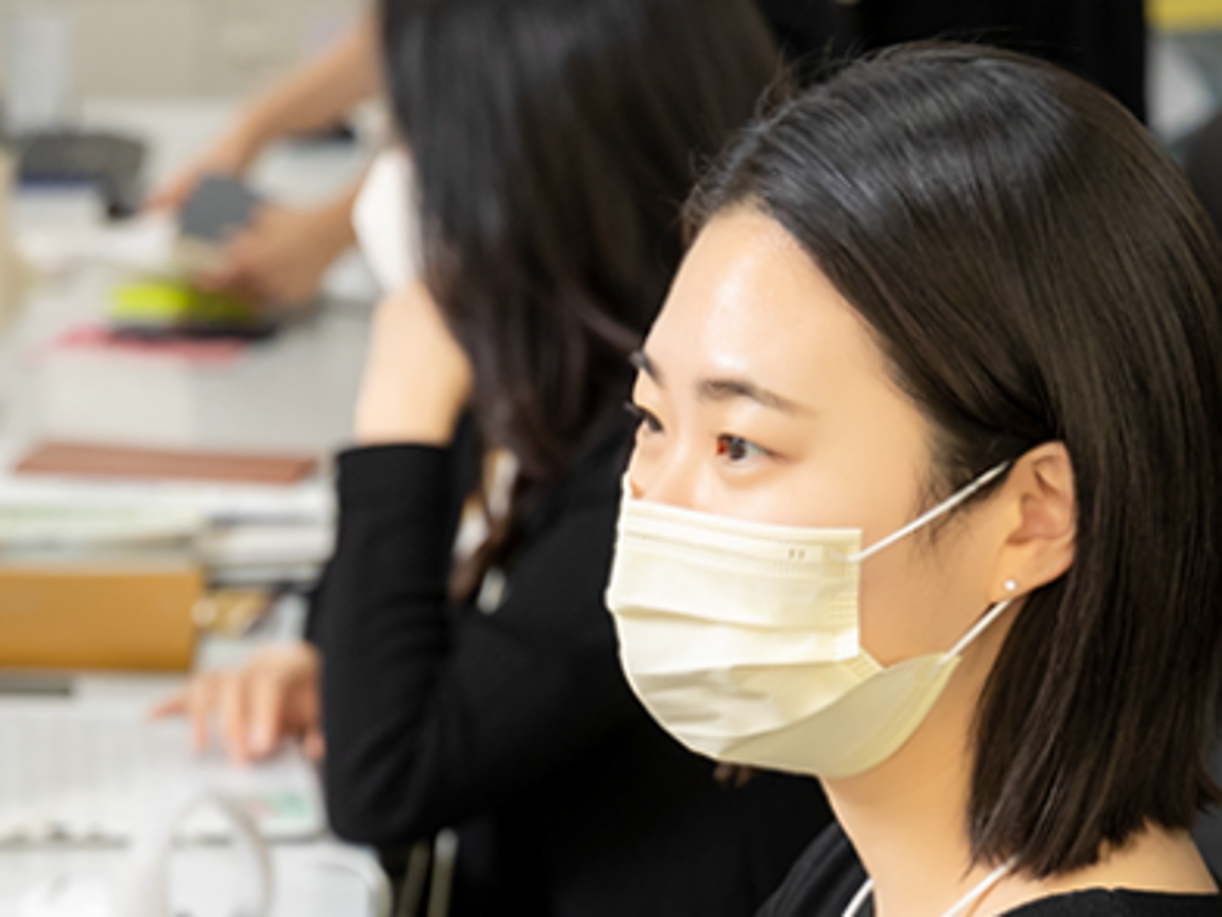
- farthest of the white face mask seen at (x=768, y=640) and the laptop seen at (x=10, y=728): The laptop
